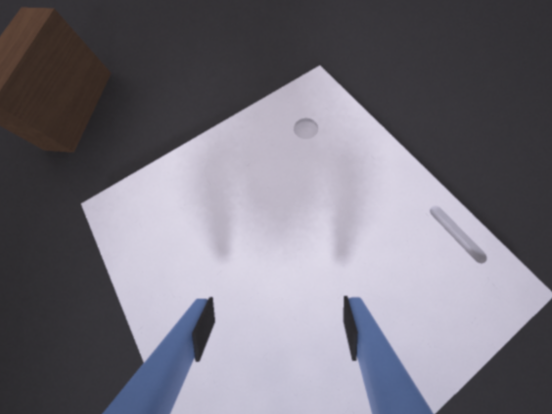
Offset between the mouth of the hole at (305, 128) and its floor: 0.004 m
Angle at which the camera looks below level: 71°
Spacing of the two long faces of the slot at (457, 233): 0.008 m
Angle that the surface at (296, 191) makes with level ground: 0°
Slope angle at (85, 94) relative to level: 90°
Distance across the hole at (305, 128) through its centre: 0.019 m
